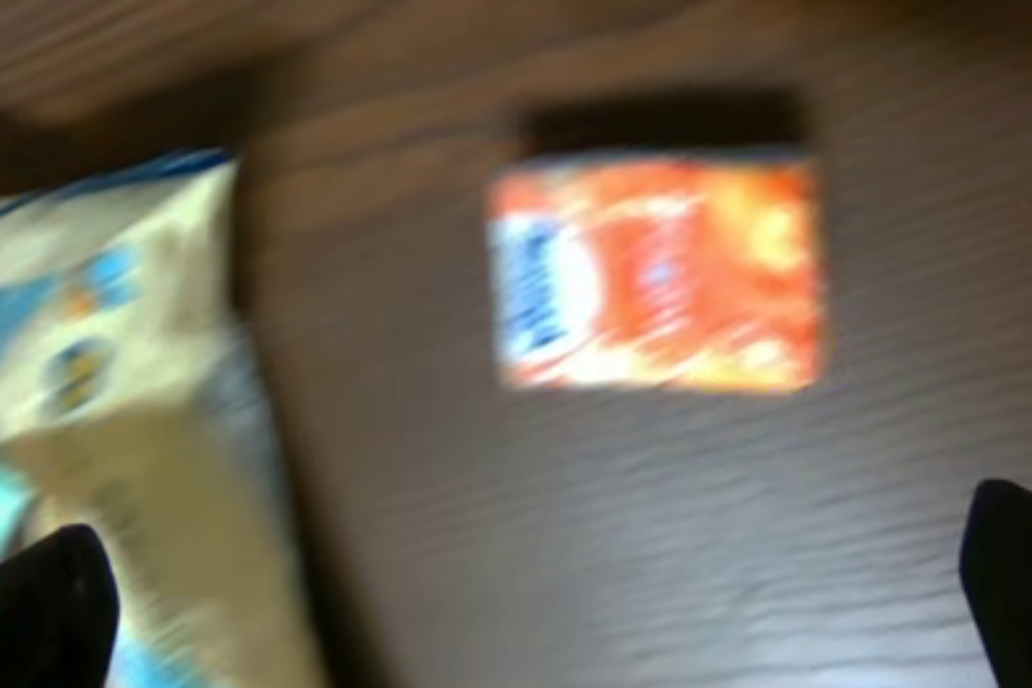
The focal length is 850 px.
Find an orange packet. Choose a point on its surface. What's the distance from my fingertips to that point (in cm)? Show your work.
Where the fingertips would meet: pixel (509, 580), depth ~ 9.5 cm
Orange packet: pixel (655, 274), depth ~ 19.0 cm
Forward = object depth - fingertip depth = 19.0 - 9.5 = 9.5 cm
Right of the fingertips ~ 3.3 cm
Down from the fingertips ~ -3.4 cm
Total distance = sqrt(forward**2 + right**2 + down**2) = sqrt(9.5**2 + 3.3**2 + (-3.4)**2) = 10.6 cm
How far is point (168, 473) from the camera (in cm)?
23.0
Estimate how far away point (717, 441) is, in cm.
21.9
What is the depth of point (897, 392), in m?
0.205
